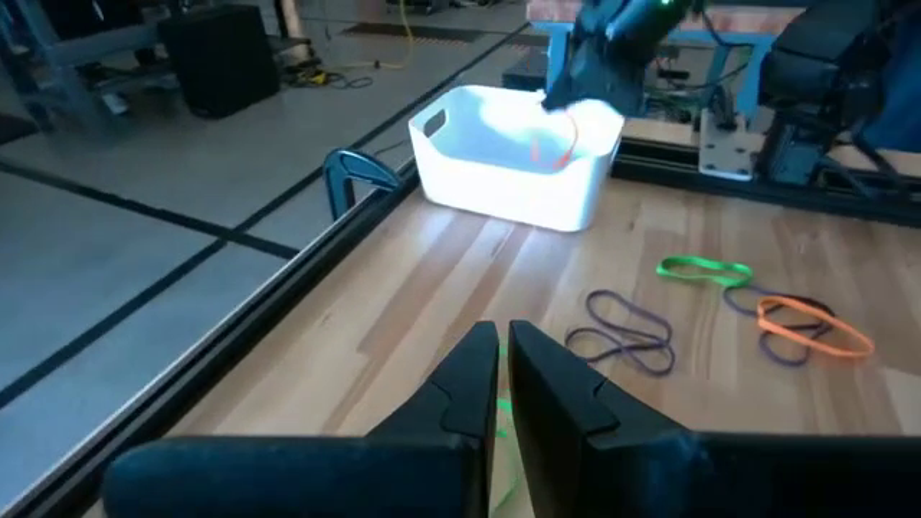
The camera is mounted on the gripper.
**Question:** From the camera, how far is the white basket? (in millimeters) No need to be exact. Tell me briefly.
**Answer:** From the lens, the white basket is about 434mm away.

**Question:** I need the width of the white basket. (in millimeters) No need to be exact. Tell me briefly.
**Answer:** The white basket is roughly 190mm across.

